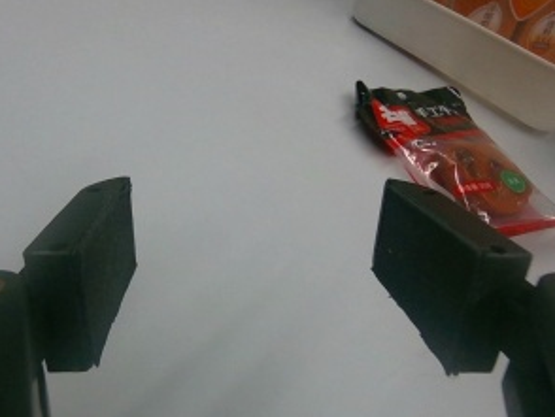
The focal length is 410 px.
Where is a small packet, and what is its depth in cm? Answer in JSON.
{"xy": [455, 163], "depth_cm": 26.2}
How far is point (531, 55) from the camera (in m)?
0.305
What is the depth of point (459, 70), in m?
0.349
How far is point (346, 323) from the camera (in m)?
0.200
